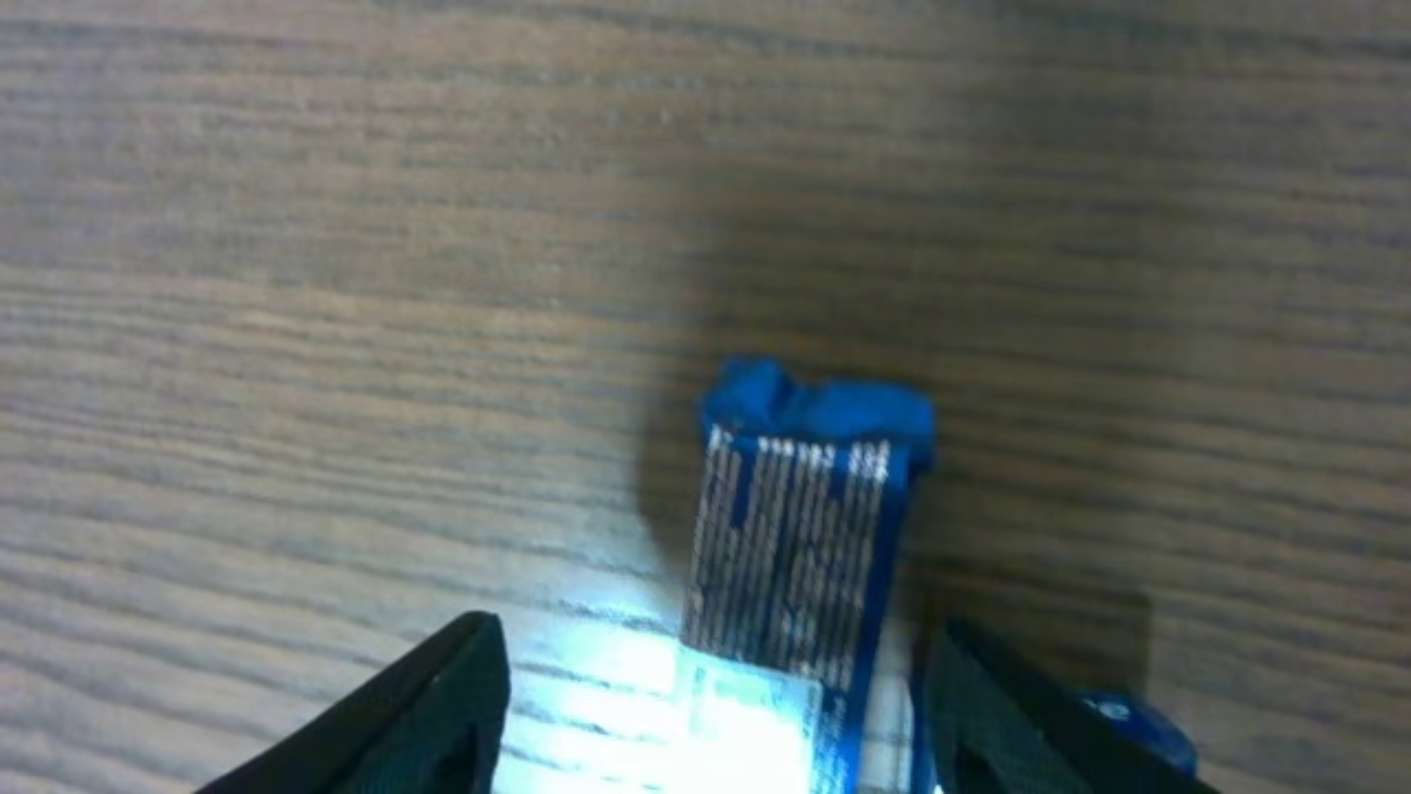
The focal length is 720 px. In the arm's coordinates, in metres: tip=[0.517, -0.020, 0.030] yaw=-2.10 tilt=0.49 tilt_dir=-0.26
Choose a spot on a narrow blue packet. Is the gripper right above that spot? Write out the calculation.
Narrow blue packet: at (805, 550)
Spot straight below the gripper: (721, 612)
Gap right in the image ≈ 0.014 m
Gap up in the image ≈ 0.010 m
Image right, in the arm's axes = (cos(yaw), sin(yaw)) = (cos(-2.10), sin(-2.10)) = (-0.505, -0.863)
Image up, in the arm's axes = (-sin(yaw), cos(yaw)) = (0.863, -0.505)
Move = gap right · image right + gap up · image up = 0.014 · (-0.505, -0.863) + 0.010 · (0.863, -0.505) = (0.002, -0.017) m
Goal = tip + move = (0.517, -0.020) + (0.002, -0.017) = (0.519, -0.037) m
Distance to move = √(0.002² + (-0.017)²) = 0.017 m
Lined up (within 0.02 m)? 0.017 < 0.02, so yes
